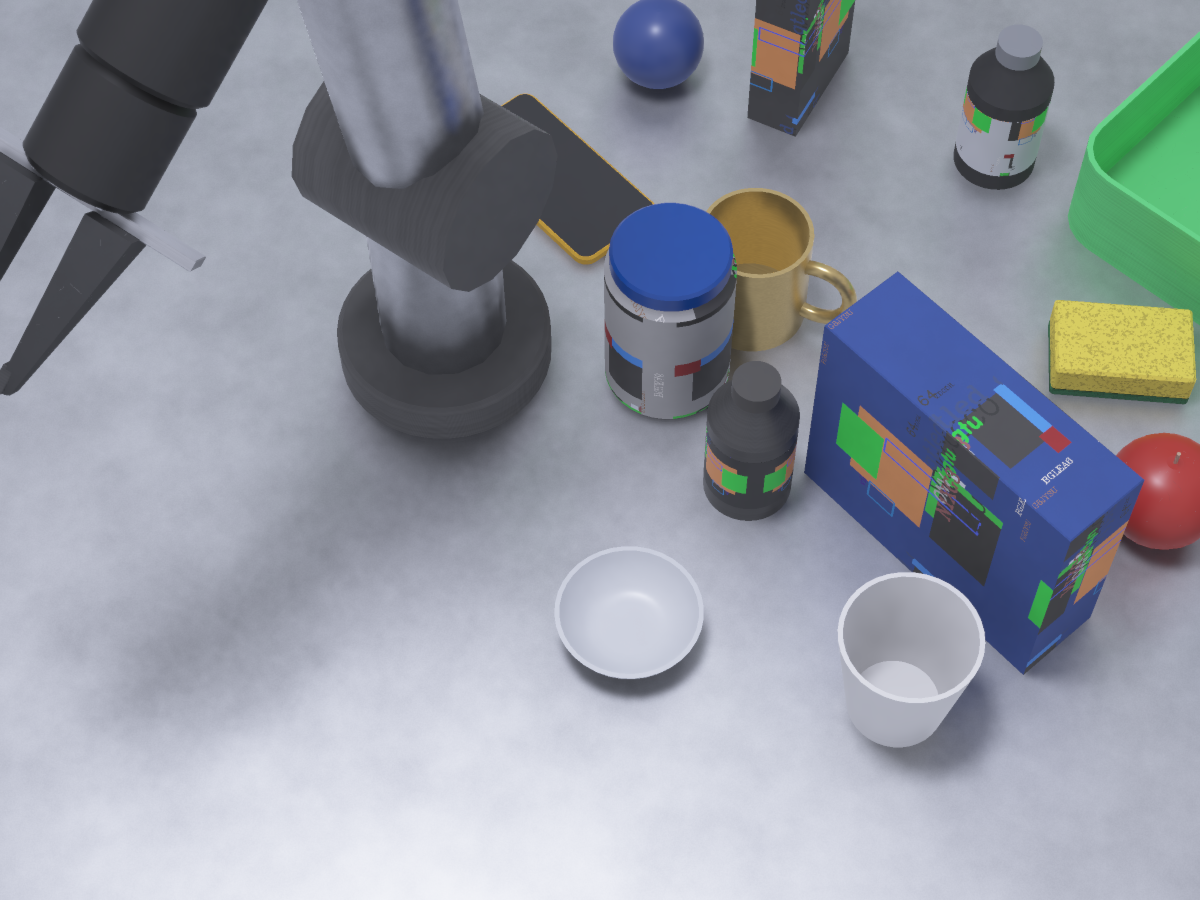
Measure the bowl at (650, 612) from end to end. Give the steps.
True size ≈ 9.2 cm
Opposite edges: (555, 612), (703, 612)
Apparent size = 703 - 555 = 148 px
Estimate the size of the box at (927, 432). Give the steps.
True size ≈ 22.9 cm
Opposite edges: (823, 336), (1099, 591)
Apparent size = √((1099 - 823)² + (591 - 336)²) = 376 px
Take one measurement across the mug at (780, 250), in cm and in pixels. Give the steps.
True size ≈ 9.9 cm
Opposite edges: (769, 189), (795, 331)
Apparent size = √((795 - 769)² + (331 - 189)²) = 144 px
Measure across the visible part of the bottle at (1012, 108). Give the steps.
True size ≈ 5.7 cm
Opposite edges: (965, 96), (1046, 117)
Apparent size = √((1046 - 965)² + (117 - 96)²) = 84 px
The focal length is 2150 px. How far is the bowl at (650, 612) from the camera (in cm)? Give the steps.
Distance = focal length · true size / apparent size = 2150 · 9.2 / 148 = 133.6 cm
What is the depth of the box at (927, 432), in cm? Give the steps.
Distance = focal length · true size / apparent size = 2150 · 22.9 / 376 = 130.9 cm
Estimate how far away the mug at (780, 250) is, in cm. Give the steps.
Distance = focal length · true size / apparent size = 2150 · 9.9 / 144 = 147.8 cm
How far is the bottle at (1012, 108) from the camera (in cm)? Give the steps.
Distance = focal length · true size / apparent size = 2150 · 5.7 / 84 = 145.9 cm
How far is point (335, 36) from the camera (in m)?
1.124
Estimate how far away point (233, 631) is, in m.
1.352
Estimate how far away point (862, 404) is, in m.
1.292
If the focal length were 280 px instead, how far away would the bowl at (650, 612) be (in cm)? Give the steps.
Distance = focal length · true size / apparent size = 280 · 9.2 / 148 = 17.4 cm
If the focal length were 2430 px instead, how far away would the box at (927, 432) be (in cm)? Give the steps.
Distance = focal length · true size / apparent size = 2430 · 22.9 / 376 = 148.0 cm
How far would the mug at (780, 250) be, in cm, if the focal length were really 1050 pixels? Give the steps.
Distance = focal length · true size / apparent size = 1050 · 9.9 / 144 = 72.2 cm
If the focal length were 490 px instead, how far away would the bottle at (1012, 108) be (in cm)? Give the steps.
Distance = focal length · true size / apparent size = 490 · 5.7 / 84 = 33.2 cm
